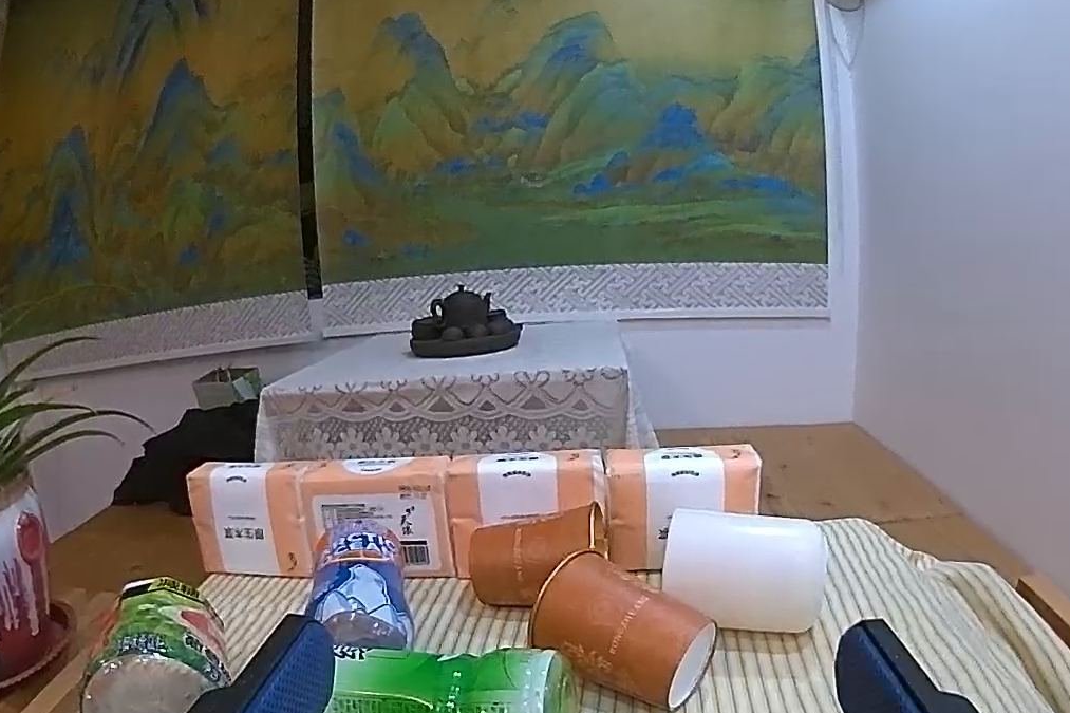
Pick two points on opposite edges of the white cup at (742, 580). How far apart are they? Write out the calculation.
Actual size ≈ 6.8 cm
Edges: (738, 628), (749, 515)
Size in the image = √((749 - 738)² + (628 - 515)²) = 114 px
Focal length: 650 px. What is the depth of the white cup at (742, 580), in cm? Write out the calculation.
Depth = focal length · actual size / size in the image = 650 · 6.8 / 114 = 38.8 cm
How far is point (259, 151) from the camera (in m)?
1.609
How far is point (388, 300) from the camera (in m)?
1.766
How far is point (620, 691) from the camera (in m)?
0.326
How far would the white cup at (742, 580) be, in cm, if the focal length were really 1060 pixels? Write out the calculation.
Depth = focal length · actual size / size in the image = 1060 · 6.8 / 114 = 63.2 cm
